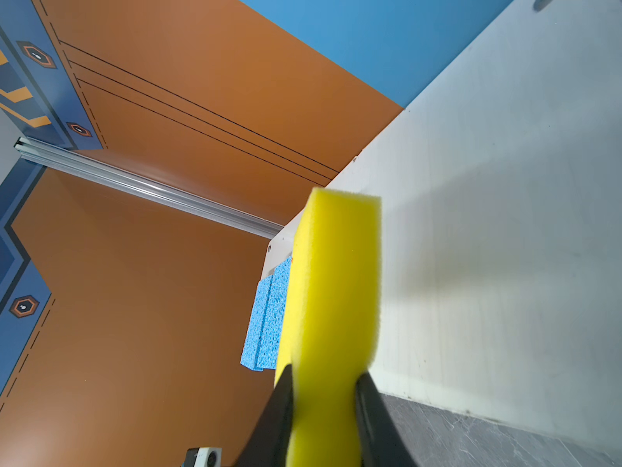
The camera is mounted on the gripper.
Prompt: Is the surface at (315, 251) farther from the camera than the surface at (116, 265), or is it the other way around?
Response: The surface at (116, 265)

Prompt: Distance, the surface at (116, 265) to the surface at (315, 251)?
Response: Roughly 82.4 cm

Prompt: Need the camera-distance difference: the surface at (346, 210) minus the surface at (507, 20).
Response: Roughly -5.5 cm

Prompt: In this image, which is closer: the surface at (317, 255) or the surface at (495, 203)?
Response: The surface at (317, 255)

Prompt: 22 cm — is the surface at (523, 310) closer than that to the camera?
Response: Yes

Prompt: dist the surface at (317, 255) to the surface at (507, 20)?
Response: Roughly 17.5 cm

